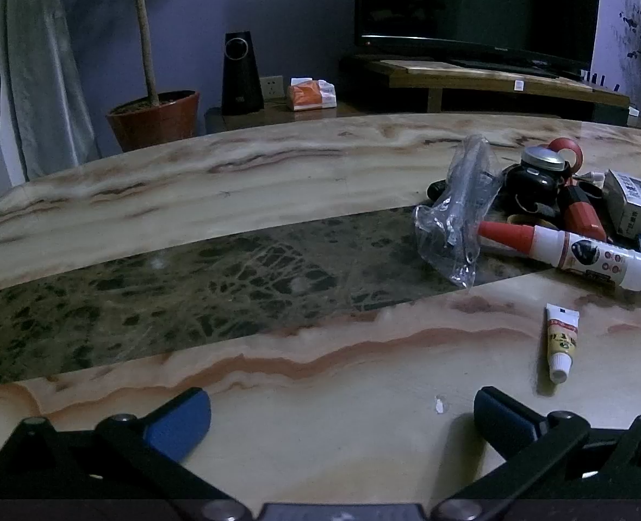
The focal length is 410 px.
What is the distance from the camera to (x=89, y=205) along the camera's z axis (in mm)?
343

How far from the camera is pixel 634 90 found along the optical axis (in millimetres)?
1695

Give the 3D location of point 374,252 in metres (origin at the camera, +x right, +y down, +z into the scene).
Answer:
(0.033, -0.005, 0.248)

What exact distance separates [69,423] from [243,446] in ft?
0.279

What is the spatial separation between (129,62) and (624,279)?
4.708ft

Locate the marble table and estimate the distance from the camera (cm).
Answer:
[145,177], 39.0 cm

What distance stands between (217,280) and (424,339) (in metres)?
0.122

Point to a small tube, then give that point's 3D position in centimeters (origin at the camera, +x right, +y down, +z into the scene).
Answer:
(562,342), at (11.2, 3.7, 16.1)

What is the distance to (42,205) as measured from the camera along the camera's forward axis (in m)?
0.363

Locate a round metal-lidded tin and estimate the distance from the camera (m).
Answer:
(545,159), 0.292 m

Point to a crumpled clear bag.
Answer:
[458,209]

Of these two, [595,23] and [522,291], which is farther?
[595,23]

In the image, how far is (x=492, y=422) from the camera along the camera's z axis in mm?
120

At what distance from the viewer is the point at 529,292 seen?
0.688 ft

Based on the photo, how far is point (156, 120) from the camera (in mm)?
869

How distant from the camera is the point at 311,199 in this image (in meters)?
0.315

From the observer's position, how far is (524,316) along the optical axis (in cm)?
19.3

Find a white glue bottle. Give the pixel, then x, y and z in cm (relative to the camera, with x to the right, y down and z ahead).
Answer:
(583, 253), at (16.0, -0.8, 21.0)

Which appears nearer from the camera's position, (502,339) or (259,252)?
(502,339)

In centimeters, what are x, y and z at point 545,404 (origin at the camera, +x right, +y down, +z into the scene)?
(9.6, 6.0, 14.5)

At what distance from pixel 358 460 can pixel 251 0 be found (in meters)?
1.423

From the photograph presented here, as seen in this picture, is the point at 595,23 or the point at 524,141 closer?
the point at 524,141
